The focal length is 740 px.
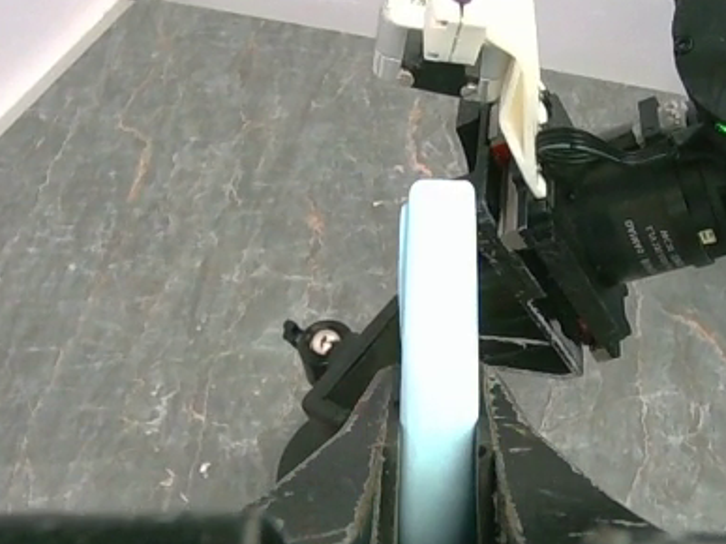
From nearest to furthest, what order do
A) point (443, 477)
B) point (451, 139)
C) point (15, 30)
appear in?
point (443, 477) → point (451, 139) → point (15, 30)

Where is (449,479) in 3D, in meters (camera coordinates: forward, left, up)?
(0.107, -0.013, -0.031)

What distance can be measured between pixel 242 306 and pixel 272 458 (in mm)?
135

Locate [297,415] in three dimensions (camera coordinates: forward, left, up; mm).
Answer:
(529, 46, -102)

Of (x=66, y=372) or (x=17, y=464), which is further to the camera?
(x=66, y=372)

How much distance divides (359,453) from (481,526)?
19 millimetres

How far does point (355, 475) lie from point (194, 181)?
2.055ft

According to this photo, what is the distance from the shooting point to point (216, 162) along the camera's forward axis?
70.2cm

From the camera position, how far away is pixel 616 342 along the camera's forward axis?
274 millimetres

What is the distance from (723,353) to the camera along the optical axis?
0.524 m

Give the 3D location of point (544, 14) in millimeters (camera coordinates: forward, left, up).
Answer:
(748, -188, 267)

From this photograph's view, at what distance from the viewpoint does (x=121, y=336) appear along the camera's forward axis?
587mm

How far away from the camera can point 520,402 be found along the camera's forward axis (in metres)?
0.517

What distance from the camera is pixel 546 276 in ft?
0.842

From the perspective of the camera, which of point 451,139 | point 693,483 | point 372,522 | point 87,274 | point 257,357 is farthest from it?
point 451,139

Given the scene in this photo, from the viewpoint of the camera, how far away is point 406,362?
0.116 metres

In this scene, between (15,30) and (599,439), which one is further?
(15,30)

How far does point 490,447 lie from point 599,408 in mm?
440

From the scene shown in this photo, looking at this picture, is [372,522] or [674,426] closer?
[372,522]

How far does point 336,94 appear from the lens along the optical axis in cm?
75.2

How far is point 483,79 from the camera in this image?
21.9 centimetres

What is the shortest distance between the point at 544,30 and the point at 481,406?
720 millimetres

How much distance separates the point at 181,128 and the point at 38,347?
258 mm
